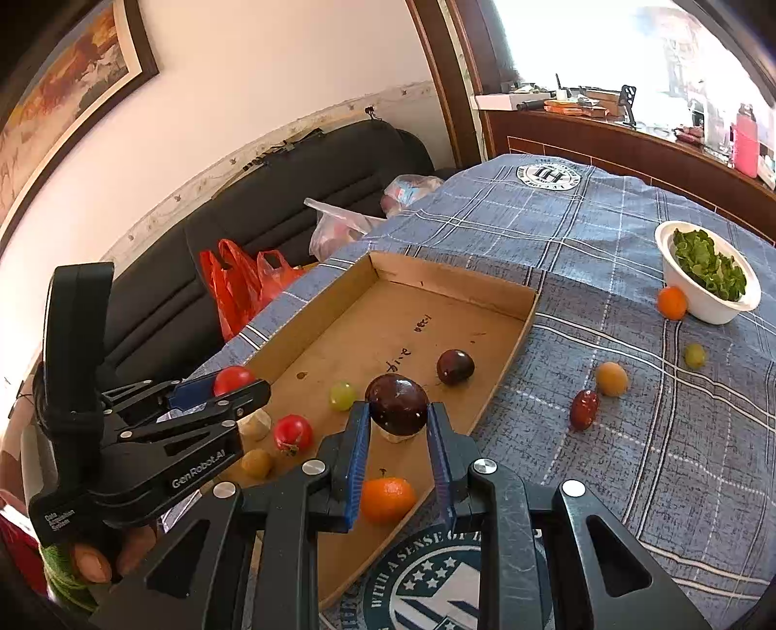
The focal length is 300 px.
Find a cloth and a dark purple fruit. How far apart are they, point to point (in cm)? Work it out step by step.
Cloth: pixel (599, 274), depth ≈ 27.2 cm
Dark purple fruit: pixel (454, 366), depth ≈ 22.4 cm
Offset in the image plane ≈ 20.3 cm
Depth offset = 27.2 − 22.4 = 4.8 cm
Straight-line distance = √(offset in the image plane² + depth offset²) = √(20.3² + 4.8²) = 20.9 cm
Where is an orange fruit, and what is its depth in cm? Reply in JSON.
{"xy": [389, 497], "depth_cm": 15.8}
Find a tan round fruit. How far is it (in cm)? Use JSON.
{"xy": [610, 375], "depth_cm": 17.9}
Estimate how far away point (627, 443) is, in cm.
15.7
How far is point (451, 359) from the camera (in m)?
0.228
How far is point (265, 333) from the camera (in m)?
0.336
